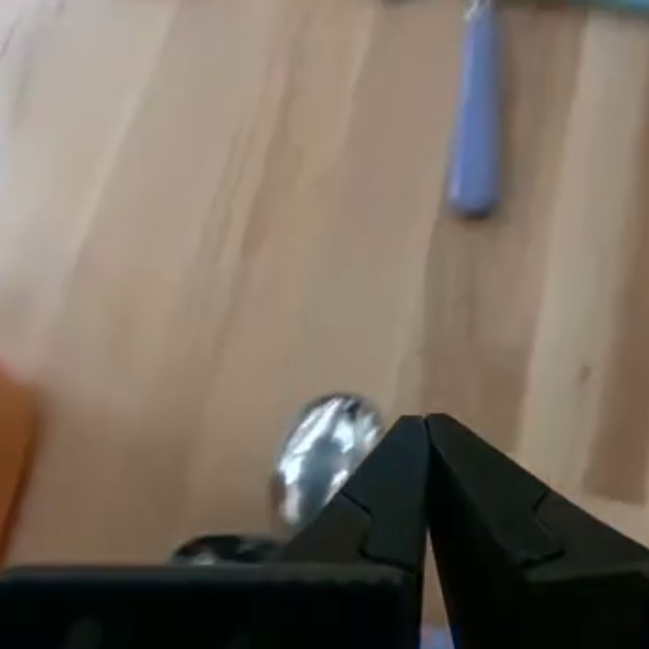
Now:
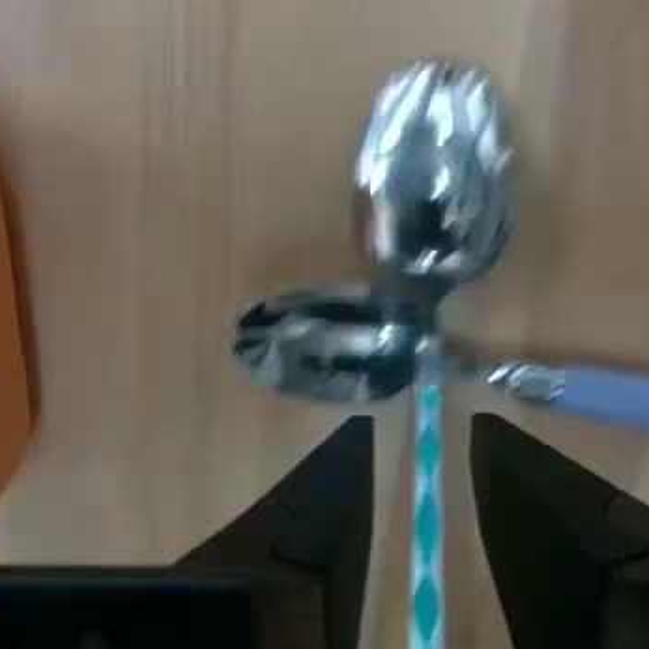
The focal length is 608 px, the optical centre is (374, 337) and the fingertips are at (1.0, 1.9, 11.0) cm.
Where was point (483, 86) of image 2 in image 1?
[371, 418]
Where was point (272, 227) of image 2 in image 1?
[212, 496]
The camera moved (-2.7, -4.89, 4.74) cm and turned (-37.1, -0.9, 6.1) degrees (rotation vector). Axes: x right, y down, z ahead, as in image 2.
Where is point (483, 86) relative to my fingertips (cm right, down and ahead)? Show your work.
Match in image 1: (371, 418)
Lens distortion: small
Corrected for the turn = (371, 418) rotated by (37.1, 0.9, -6.1) degrees = (367, -7)
Shift in x = 367 - 483 = -116 px
Pixels from centre = 367 - 374 = -7 px
Depth = (focal length · move right - pixels from centre · move ahead) / shift = (608 · (-2.7) - (-7) · 4.74) / (-116) = (-1641.6 - (-33.18)) / (-116) = -1608.42 / (-116) = 13.9 cm
Right of the camera = (x - centre x) · depth / focal length = (483 - 374) · 13.9 / 608 = 2.5 cm
Down from the camera = (y - centre y) · depth / focal length = (86 - 337) · 13.9 / 608 = -5.7 cm
Offset = (right, down, depth) - fingertips = (2.5, -5.7, 13.9) - (1.0, 1.9, 11.0) = (1.5, -7.6, 2.9) cm
Between the fingers? no
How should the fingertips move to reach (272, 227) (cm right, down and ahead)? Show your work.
Match in image 1: (212, 496)
Lens distortion: small
Corrected for the turn = (212, 496) rotated by (37.1, 0.9, -6.1) degrees = (213, 104)
Shift in y = 104 - 227 = -123 px
Pixels from centre = 104 - 337 = -233 px
Depth = (focal length · move down - pixels from centre · move ahead) / shift = (608 · (-4.89) - (-233) · 4.74) / (-123) = (-2973.12 - (-1104.42)) / (-123) = -1868.7 / (-123) = 15.2 cm
Right of the camera = (x - centre x) · depth / focal length = (272 - 374) · 15.2 / 608 = -2.5 cm
Down from the camera = (y - centre y) · depth / focal length = (227 - 337) · 15.2 / 608 = -2.8 cm
Offset = (right, down, depth) - fingertips = (-2.5, -2.8, 15.2) - (1.0, 1.9, 11.0) = (-3.5, -4.7, 4.2) cm
Between the fingers? no
